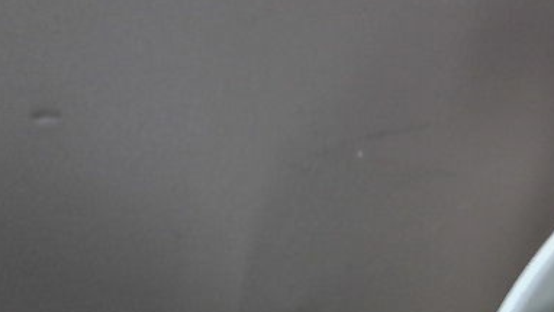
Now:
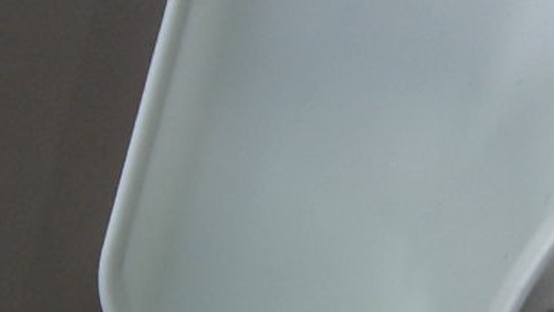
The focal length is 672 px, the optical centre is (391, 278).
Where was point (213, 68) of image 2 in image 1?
out of view
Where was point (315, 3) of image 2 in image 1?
out of view
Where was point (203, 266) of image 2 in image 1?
out of view
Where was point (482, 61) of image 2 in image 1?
out of view
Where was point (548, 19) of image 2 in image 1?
out of view
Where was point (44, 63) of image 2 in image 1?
out of view
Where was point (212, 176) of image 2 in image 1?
out of view
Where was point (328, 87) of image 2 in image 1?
out of view
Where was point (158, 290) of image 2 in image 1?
out of view
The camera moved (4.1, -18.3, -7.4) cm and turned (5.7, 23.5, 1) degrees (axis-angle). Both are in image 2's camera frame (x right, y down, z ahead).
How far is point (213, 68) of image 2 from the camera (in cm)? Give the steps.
Same point in image 1: out of view, so can't triangulate
Estimated depth ≈ 20.7 cm
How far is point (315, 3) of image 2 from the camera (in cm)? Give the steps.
Same point in image 1: out of view, so can't triangulate
Estimated depth ≈ 21.8 cm
